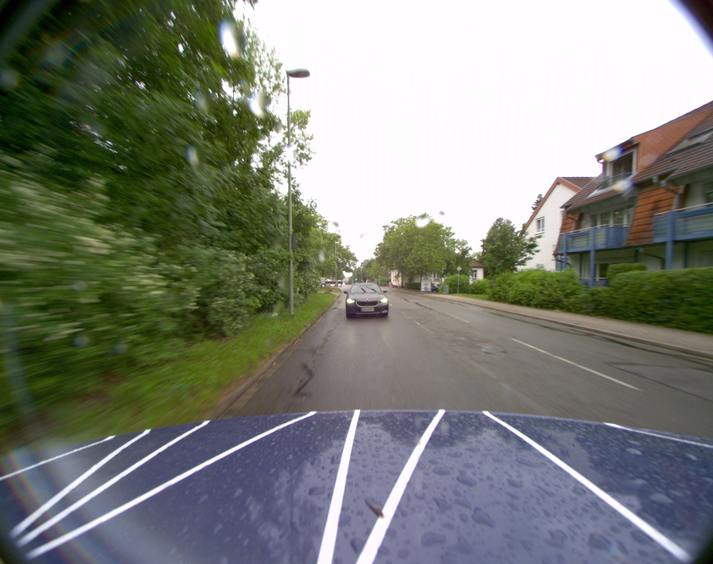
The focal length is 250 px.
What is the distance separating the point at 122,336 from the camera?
126 inches

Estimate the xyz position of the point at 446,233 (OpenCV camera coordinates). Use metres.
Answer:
(14.43, -8.22, 40.59)

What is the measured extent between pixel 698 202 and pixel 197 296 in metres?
18.6

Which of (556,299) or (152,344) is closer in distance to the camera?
(152,344)

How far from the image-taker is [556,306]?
40.9 feet

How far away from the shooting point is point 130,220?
14.1 feet

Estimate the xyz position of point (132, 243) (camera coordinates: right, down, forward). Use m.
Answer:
(-3.45, -0.63, 3.83)

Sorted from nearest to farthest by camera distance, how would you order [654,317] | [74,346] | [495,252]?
1. [74,346]
2. [654,317]
3. [495,252]

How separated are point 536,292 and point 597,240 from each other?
12.7 feet

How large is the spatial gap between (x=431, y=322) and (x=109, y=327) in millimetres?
9112

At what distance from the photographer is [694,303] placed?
284 inches

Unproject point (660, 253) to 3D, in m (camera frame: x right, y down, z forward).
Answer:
(14.18, -1.45, 11.72)

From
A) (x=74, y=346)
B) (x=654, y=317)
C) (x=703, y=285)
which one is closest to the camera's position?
(x=74, y=346)

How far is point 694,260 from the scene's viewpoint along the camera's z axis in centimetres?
1056

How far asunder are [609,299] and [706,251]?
488 centimetres

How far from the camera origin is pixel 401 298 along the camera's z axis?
24.7 meters

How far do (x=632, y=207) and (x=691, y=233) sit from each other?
14.9 ft

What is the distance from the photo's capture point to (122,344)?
10.0ft

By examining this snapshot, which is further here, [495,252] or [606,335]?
[495,252]

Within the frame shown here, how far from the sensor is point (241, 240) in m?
8.05

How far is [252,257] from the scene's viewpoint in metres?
8.74

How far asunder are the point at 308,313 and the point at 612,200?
16.3 metres

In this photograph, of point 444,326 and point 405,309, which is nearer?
point 444,326
